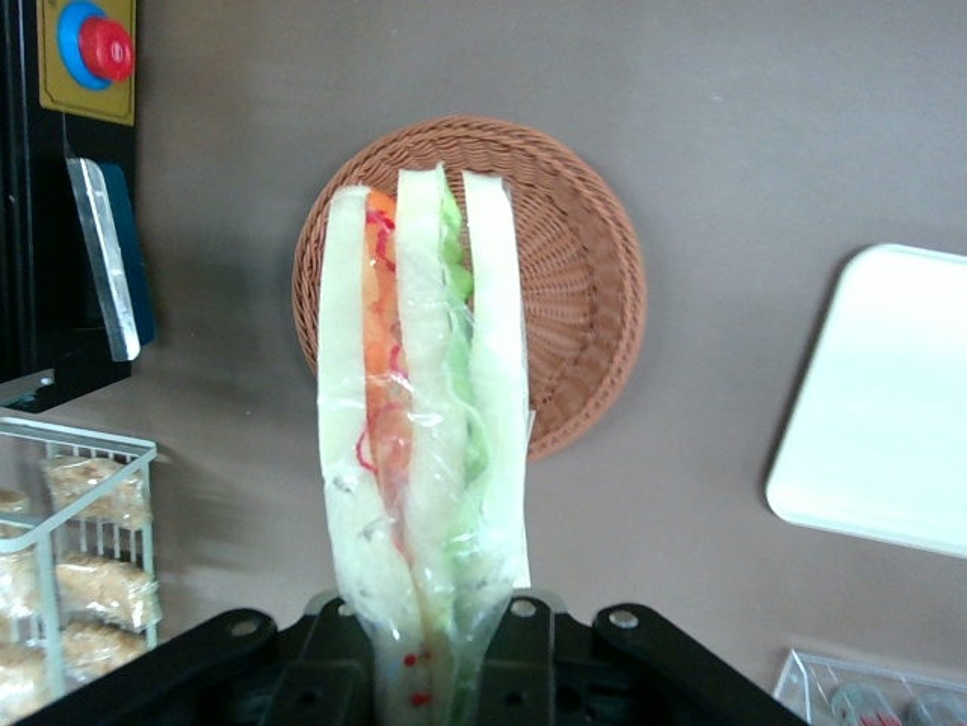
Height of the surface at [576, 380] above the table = 2.8 cm
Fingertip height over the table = 39.1 cm
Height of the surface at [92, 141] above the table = 7.3 cm
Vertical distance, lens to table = 52.9 cm
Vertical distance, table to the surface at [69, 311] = 10.8 cm
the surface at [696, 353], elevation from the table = 0.0 cm
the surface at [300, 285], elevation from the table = 4.6 cm
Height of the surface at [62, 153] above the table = 10.6 cm
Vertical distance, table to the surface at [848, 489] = 0.0 cm
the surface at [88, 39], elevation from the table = 8.8 cm
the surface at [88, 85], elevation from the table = 7.9 cm
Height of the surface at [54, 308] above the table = 12.3 cm
